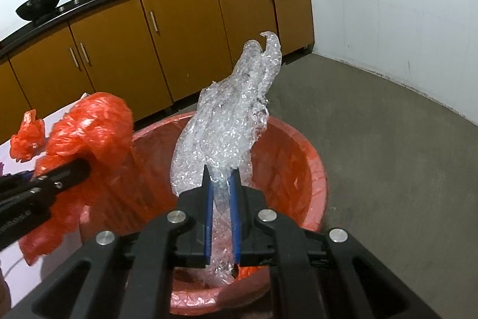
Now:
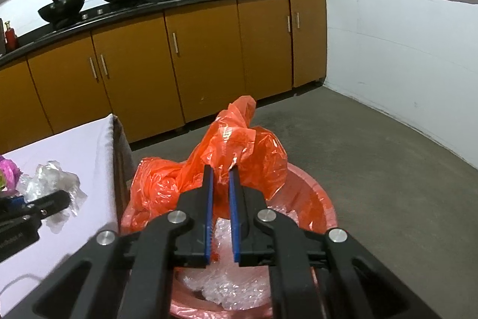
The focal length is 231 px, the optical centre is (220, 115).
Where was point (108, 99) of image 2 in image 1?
[92, 86]
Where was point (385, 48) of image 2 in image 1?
[371, 7]
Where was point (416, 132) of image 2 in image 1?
[413, 91]
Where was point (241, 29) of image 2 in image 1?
[220, 1]
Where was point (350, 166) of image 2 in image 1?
[347, 129]
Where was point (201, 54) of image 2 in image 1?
[181, 30]
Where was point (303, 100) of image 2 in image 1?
[292, 68]
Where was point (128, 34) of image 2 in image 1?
[105, 18]
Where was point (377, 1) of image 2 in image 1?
out of view
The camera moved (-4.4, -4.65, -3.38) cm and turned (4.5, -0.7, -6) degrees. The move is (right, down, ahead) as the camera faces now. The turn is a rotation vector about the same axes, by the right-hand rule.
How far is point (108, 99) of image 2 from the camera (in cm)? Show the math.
Same point in image 1: (92, 86)
Lens distortion: too large to triangulate
Depth ≈ 110.3 cm
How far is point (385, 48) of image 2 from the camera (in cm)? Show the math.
Same point in image 1: (371, 7)
Lens distortion: too large to triangulate
Depth ≈ 111.3 cm
